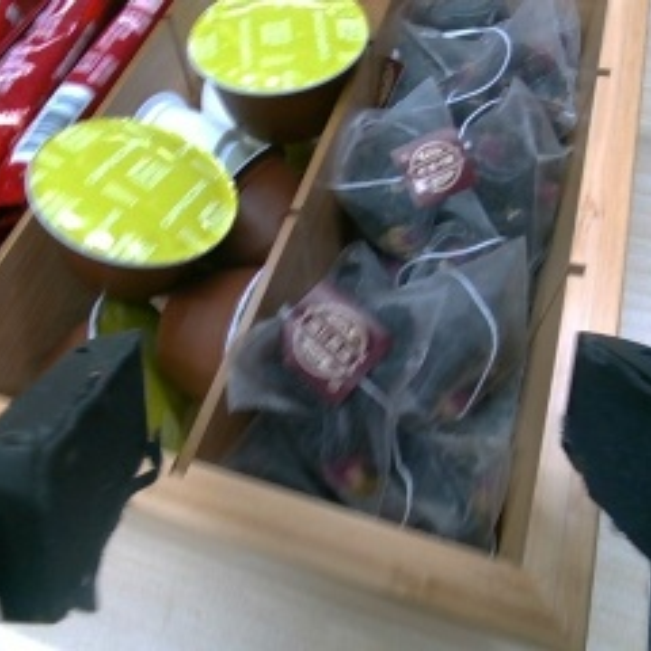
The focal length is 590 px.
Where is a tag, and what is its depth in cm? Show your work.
Pixel: (334, 340)
Edge pixels: (292, 309), (366, 373)
Span in the image = sqrt((366 - 292)**2 + (373 - 309)**2) = 98 px
True span ~ 2.4 cm
Depth = focal length * true span / span in the image = 590 * 2.4 / 98 = 14.4 cm
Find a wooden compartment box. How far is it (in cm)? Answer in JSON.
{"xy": [516, 589], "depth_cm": 10.5}
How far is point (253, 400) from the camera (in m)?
0.140
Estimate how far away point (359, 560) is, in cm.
11.0
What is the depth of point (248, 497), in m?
0.117
